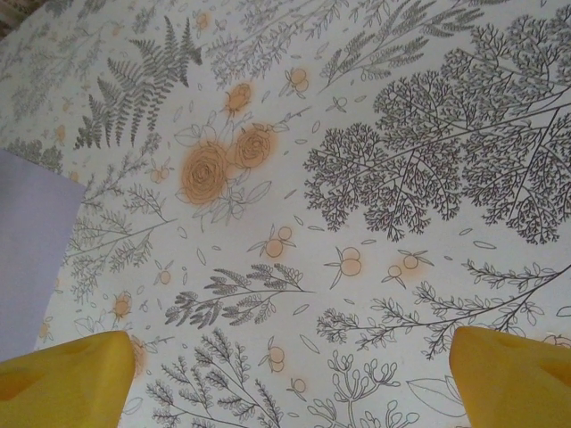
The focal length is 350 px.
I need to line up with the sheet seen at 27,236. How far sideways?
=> 25.4 cm left
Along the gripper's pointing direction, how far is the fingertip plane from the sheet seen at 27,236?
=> roughly 22.7 cm
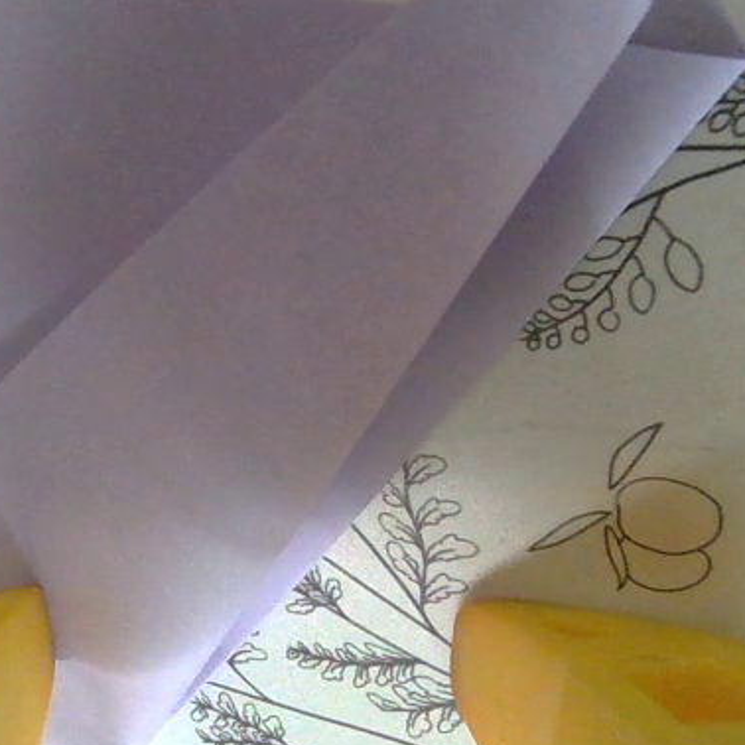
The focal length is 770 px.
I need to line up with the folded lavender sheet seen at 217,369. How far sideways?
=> 0.6 cm left
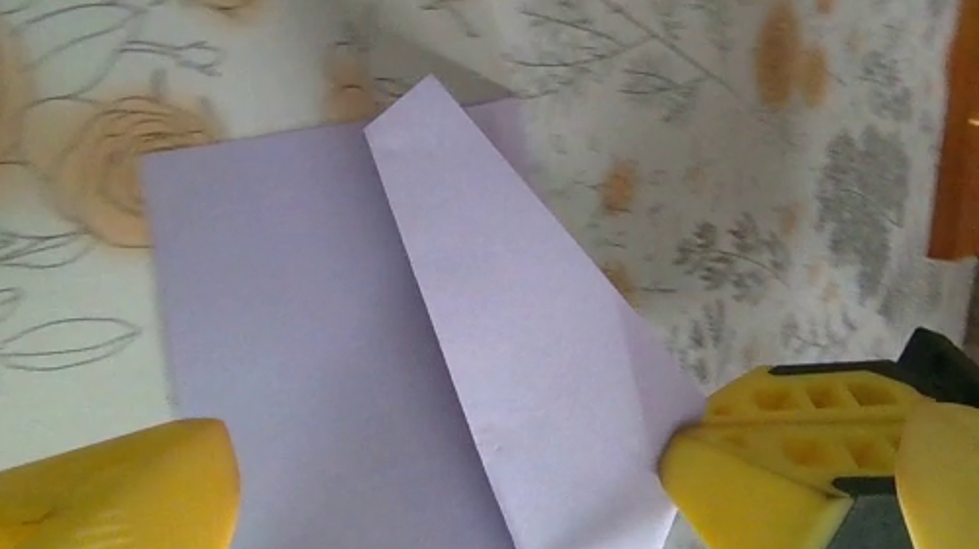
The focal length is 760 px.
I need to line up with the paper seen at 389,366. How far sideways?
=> 4.0 cm left
